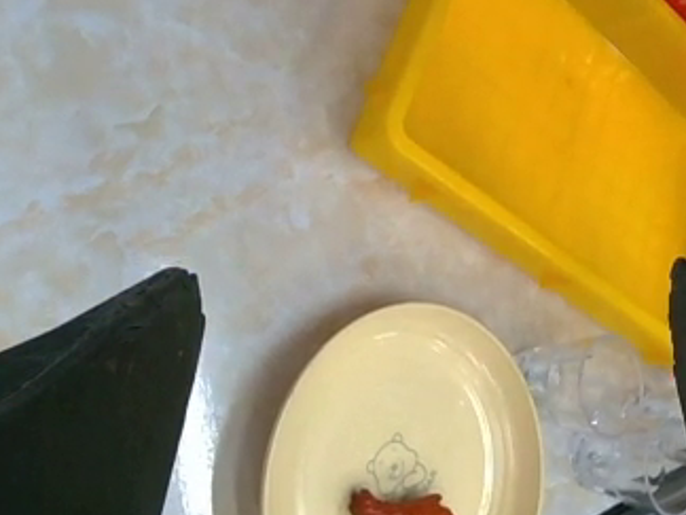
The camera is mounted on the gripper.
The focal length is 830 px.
Distance of pixel (445,369) relative to the cream plate near (375,412)?
~0.06 metres.
Compare pixel (401,54) with pixel (627,140): which one is closer to the camera?
Pixel (401,54).
Is pixel (502,107) in excess of 1 metre from the lens? Write 1 for yes and 0 for no.
0
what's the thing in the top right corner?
It's a yellow plastic tray or bin.
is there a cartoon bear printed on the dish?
Yes, there's a small line-drawn bear on it.
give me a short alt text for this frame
Wrist-camera view of a cream plate with a reddish-brown item on it, near a yellow container and some clear plastic on a marbled surface.
